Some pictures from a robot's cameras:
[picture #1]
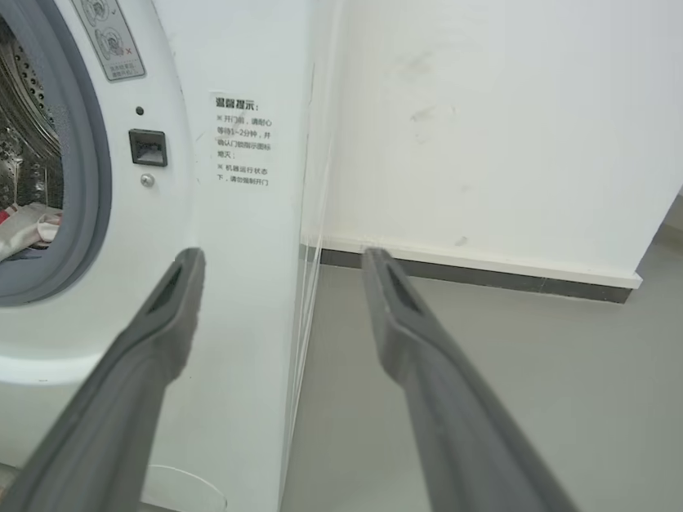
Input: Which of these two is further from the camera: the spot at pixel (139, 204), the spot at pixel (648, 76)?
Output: The spot at pixel (648, 76)
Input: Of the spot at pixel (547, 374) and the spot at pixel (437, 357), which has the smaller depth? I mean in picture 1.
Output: The spot at pixel (437, 357)
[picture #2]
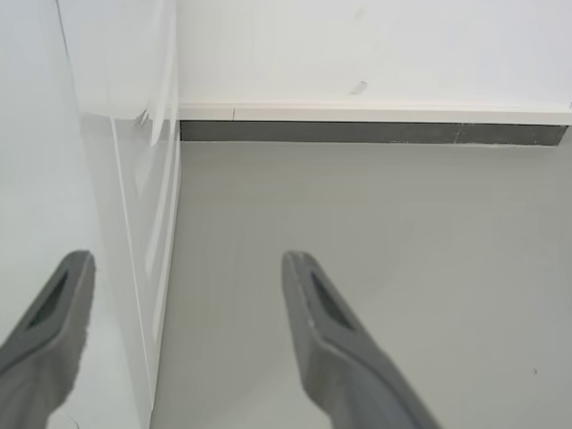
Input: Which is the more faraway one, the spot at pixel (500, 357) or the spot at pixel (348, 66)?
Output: The spot at pixel (348, 66)
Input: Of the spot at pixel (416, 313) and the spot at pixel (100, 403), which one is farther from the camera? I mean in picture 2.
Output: The spot at pixel (416, 313)
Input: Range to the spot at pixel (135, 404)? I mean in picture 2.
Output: 37.1cm
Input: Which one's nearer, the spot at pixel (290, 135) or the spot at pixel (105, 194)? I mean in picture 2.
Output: The spot at pixel (105, 194)
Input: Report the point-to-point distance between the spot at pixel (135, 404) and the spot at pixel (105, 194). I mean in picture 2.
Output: 21.5cm
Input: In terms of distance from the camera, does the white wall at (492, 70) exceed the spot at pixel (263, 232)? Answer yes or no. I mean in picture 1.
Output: Yes
